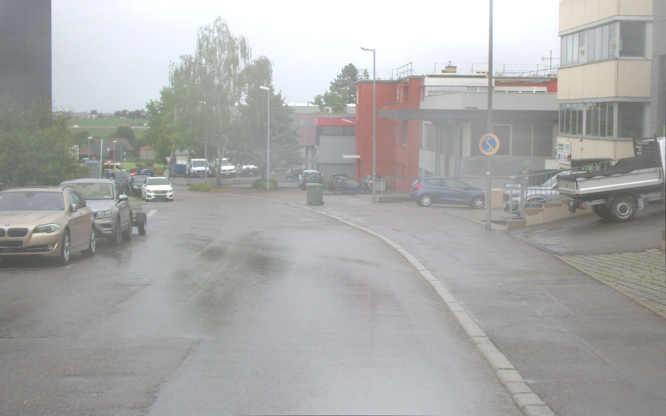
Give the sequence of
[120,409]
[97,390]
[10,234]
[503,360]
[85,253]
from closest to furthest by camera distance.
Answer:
[120,409] → [97,390] → [503,360] → [10,234] → [85,253]

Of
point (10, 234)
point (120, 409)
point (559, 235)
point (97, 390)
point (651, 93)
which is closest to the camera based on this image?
point (120, 409)

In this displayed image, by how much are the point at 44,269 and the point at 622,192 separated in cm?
1545

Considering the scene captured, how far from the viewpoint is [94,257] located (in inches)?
920

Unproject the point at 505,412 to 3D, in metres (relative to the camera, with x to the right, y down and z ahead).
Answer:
(1.20, 1.43, 8.17)

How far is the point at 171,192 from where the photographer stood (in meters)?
75.6

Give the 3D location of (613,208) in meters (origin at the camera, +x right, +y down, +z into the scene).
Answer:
(7.44, 0.12, 31.27)

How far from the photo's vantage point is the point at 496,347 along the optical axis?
10.9m

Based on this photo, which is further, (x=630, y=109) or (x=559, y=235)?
(x=630, y=109)

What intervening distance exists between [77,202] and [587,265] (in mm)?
9664

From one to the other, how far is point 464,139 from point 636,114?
2179 cm

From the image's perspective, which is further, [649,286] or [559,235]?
[559,235]

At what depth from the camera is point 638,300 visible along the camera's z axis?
1424 centimetres

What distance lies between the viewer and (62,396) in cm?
840

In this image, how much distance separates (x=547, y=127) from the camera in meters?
70.4

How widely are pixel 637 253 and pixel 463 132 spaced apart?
5193cm

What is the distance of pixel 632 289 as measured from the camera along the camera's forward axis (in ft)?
51.6

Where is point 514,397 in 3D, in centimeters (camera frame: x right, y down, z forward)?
(132, 138, 853)

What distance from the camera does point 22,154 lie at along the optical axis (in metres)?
36.4

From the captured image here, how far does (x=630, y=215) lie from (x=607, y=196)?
31.1 inches

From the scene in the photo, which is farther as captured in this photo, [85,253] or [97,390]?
[85,253]

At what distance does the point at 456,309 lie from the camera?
13893mm

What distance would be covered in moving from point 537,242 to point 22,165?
675 inches
